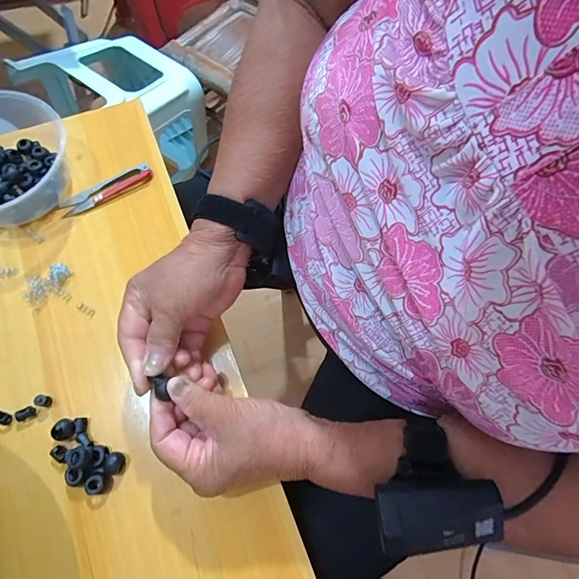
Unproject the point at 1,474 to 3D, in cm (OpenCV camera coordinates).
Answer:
(-23.9, 15.4, 32.0)

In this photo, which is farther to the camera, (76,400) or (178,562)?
(76,400)

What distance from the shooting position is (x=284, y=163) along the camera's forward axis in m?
0.314

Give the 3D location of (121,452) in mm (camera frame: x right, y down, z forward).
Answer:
(-143, 139, 328)

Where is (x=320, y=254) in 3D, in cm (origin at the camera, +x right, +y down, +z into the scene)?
(2.3, -2.7, 29.2)

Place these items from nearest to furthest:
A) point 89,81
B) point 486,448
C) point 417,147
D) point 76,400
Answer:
point 417,147 → point 486,448 → point 76,400 → point 89,81

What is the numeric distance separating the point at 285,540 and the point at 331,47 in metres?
0.356

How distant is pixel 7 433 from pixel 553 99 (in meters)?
0.430

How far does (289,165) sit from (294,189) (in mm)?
20

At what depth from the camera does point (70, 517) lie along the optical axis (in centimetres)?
31.0

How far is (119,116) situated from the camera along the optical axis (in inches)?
17.77

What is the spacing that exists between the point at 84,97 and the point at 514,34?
1.194 m

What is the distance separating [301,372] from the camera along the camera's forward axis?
83.7cm

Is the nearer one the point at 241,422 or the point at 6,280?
the point at 241,422

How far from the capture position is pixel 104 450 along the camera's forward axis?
32.1 centimetres

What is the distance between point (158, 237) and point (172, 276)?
13.6 cm

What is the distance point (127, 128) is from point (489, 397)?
1.464ft

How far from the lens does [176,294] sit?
0.286 metres

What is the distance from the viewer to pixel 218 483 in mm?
271

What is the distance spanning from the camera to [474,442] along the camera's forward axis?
25.9 centimetres

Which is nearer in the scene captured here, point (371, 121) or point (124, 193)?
point (371, 121)

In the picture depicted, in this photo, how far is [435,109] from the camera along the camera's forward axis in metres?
0.175

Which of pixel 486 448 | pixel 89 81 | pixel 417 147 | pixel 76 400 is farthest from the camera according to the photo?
pixel 89 81
